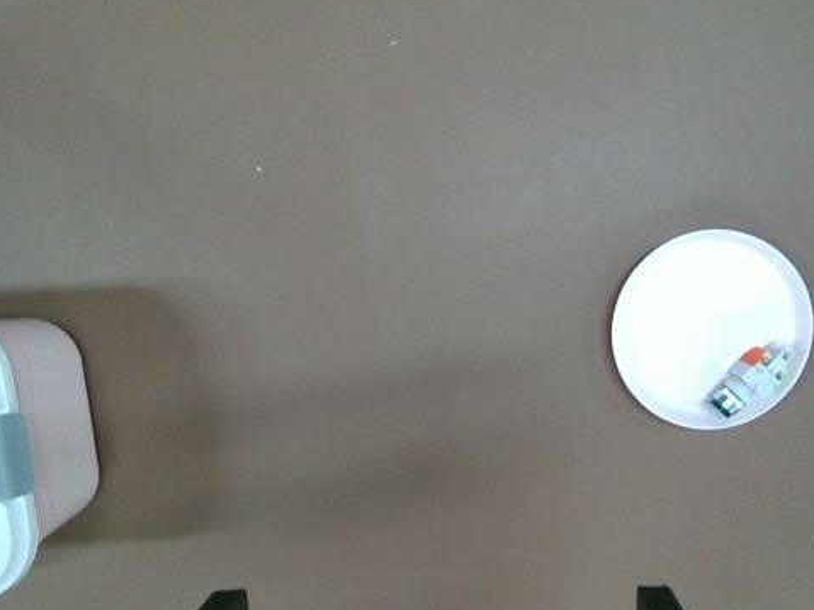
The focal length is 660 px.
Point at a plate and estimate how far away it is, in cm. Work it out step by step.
Position in the image: (687, 315)
Opposite edges: (621, 375), (804, 284)
Span in pixels = √((804 - 621)² + (375 - 284)²) = 204 px
Real span ≈ 18.6 cm
Distance = focal length × real span / span in pixels = 660 × 18.6 / 204 = 60.2 cm
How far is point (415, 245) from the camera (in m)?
0.61
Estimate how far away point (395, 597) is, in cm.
66.7
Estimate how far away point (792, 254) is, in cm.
60.9
